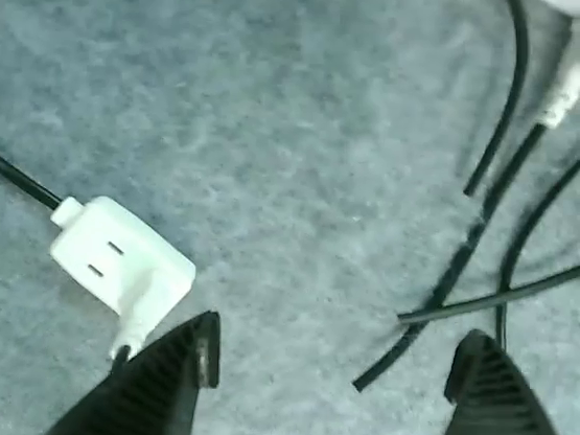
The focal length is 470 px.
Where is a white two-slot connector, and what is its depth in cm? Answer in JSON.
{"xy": [121, 264], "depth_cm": 17.4}
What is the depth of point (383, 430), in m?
0.220
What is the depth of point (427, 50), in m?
0.172
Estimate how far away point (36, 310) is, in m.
0.196
